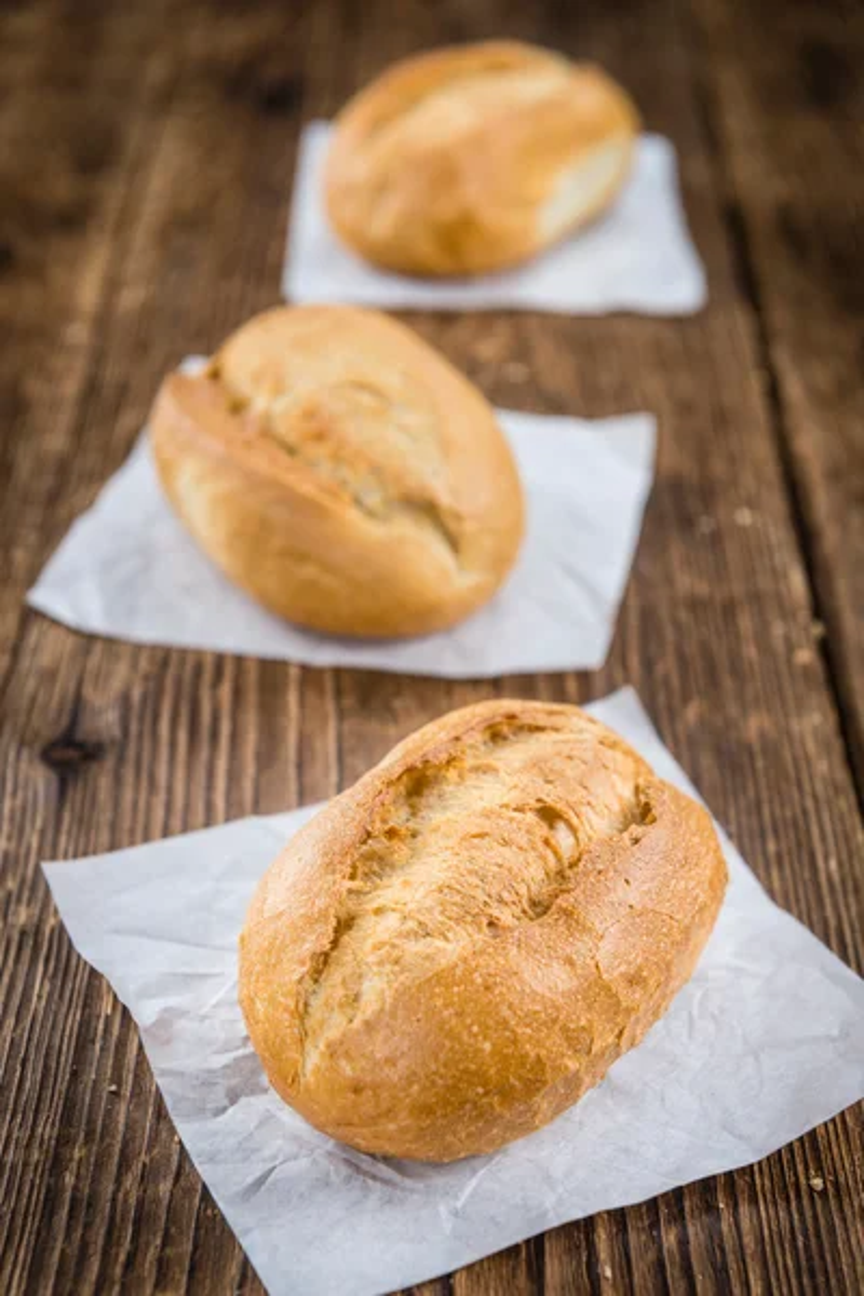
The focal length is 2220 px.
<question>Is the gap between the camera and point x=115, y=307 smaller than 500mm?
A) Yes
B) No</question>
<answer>B</answer>
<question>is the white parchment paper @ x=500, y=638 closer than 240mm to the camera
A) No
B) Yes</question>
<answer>A</answer>
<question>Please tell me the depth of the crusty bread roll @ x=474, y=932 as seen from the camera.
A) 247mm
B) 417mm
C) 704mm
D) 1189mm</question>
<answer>B</answer>
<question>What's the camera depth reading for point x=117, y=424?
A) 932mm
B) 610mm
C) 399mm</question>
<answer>B</answer>
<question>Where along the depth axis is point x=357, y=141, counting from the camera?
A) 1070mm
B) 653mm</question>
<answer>B</answer>
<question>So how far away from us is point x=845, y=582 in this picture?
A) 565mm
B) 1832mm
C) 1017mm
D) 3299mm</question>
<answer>A</answer>
